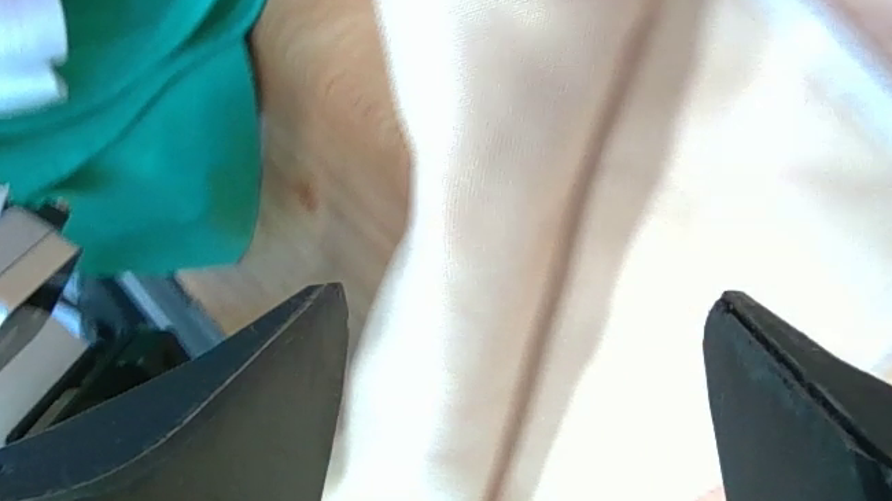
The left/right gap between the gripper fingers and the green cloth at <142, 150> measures 5.6 inches to the left.
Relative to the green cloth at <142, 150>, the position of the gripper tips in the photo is lower.
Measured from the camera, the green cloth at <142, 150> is 13.1 inches away.
